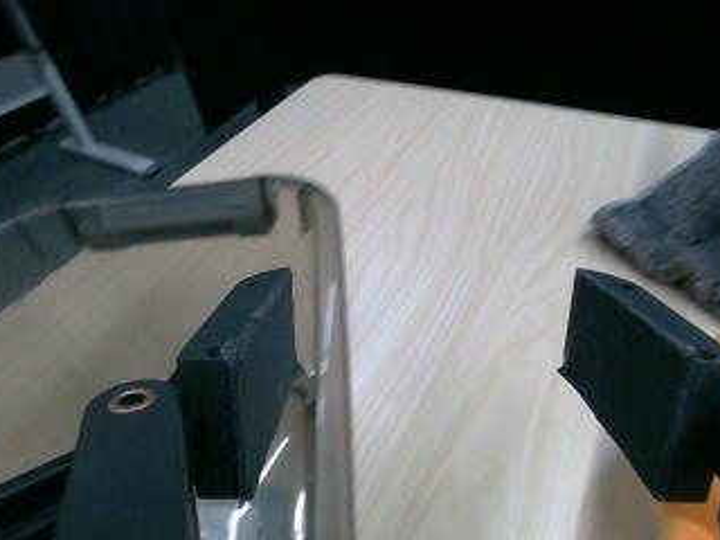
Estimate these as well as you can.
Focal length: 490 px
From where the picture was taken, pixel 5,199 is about 69.9 inches away.
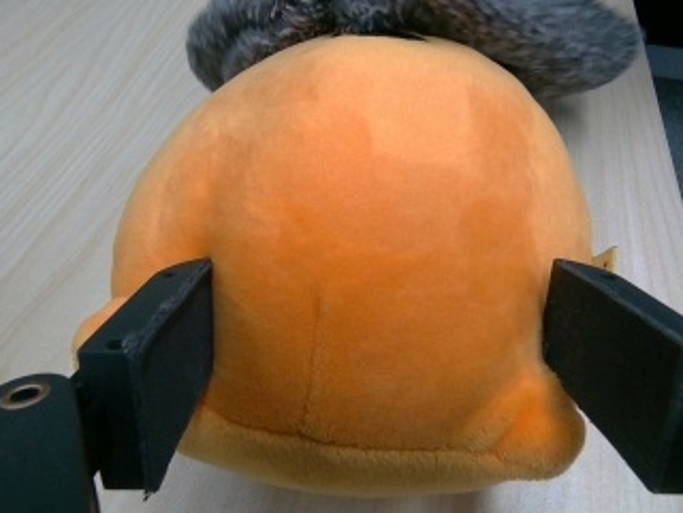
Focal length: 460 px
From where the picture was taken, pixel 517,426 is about 3.3 inches away.
